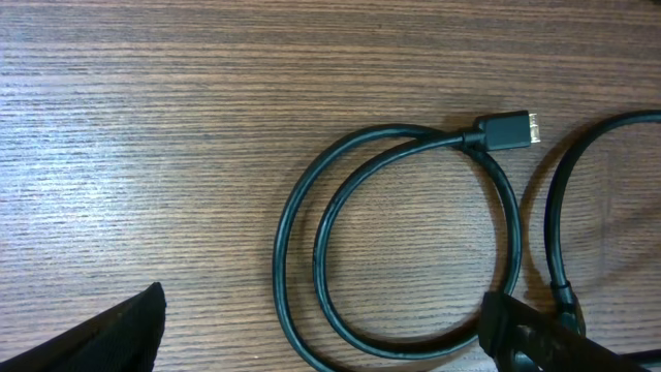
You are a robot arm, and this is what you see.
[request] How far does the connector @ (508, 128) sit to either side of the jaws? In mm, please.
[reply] From here, 75 mm right.
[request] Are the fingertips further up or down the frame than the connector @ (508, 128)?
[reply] In the frame, the fingertips appear further down.
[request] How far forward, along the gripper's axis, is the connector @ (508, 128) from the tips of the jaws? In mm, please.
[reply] Estimated 65 mm.
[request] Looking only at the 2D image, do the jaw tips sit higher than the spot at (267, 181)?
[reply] No.
